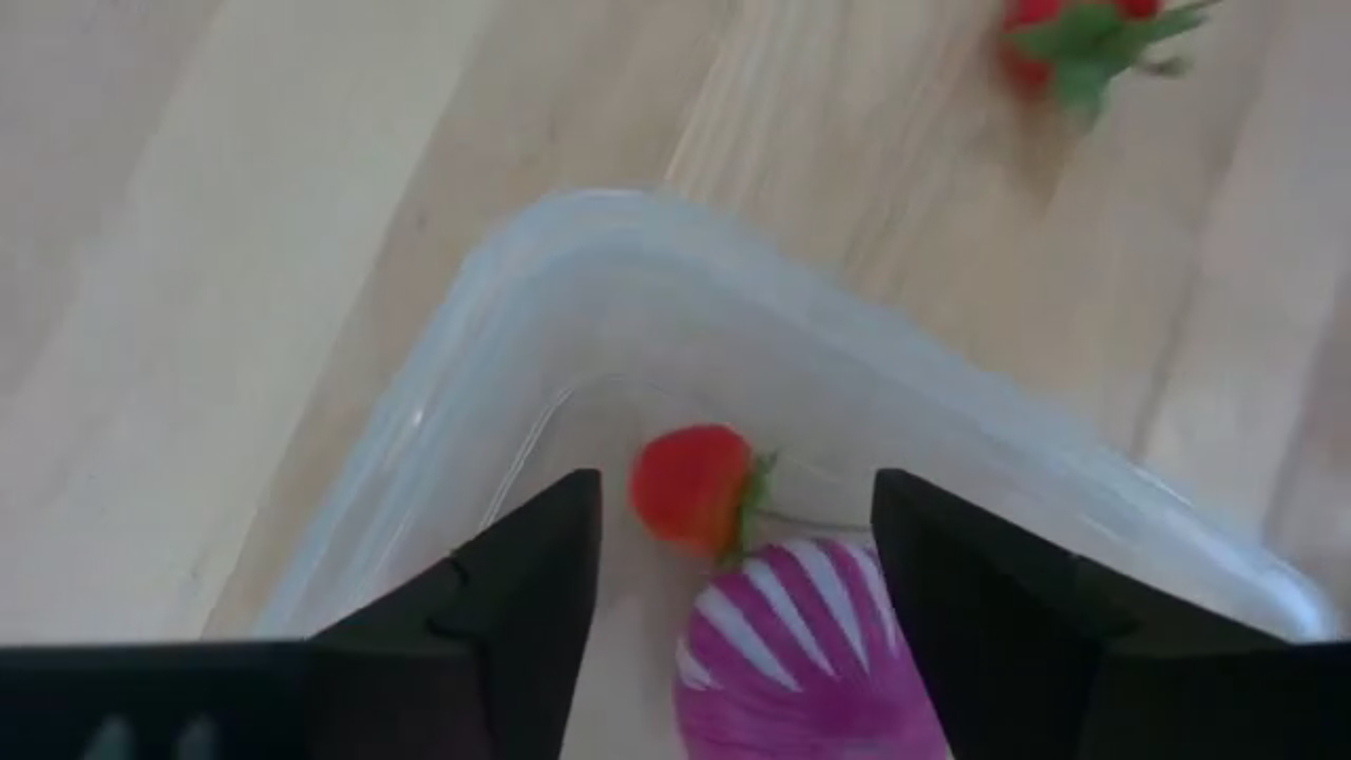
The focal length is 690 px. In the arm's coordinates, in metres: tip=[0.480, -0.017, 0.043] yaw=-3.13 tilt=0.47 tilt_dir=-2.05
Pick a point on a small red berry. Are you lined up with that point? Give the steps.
Small red berry: at (695, 486)
Where the gripper would land: (689, 487)
Offset right in the image ≈ 0.001 m
Offset up in the image ≈ 0.001 m
Image right, in the arm's axes = (cos(yaw), sin(yaw)) = (cos(-3.13), sin(-3.13)) = (-1.000, -0.012)
Image up, in the arm's axes = (-sin(yaw), cos(yaw)) = (0.012, -1.000)
Move = offset right × image right + offset up × image up = 0.001 × (-1.000, -0.012) + 0.001 × (0.012, -1.000) = (-0.001, -0.001) m
Goal = tip + move = (0.480, -0.017) + (-0.001, -0.001) = (0.479, -0.018) m
Length of the move = √((-0.001)² + (-0.001)²) = 0.001 m
Lined up (within 0.02 m)? 0.001 < 0.02, so yes
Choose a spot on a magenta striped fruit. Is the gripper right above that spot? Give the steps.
Magenta striped fruit: at (813, 642)
Where the gripper would land: (689, 487)
Offset right in the image ≈ 0.016 m
Offset up in the image ≈ -0.025 m
Image right, in the arm's axes = (cos(yaw), sin(yaw)) = (cos(-3.13), sin(-3.13)) = (-1.000, -0.012)
Image up, in the arm's axes = (-sin(yaw), cos(yaw)) = (0.012, -1.000)
Move = offset right × image right + offset up × image up = 0.016 × (-1.000, -0.012) + (-0.025) × (0.012, -1.000) = (-0.016, 0.025) m
Goal = tip + move = (0.480, -0.017) + (-0.016, 0.025) = (0.464, 0.008) m
Length of the move = √((-0.016)² + 0.025²) = 0.030 m
Lined up (within 0.02 m)? 0.030 ≥ 0.02, so no
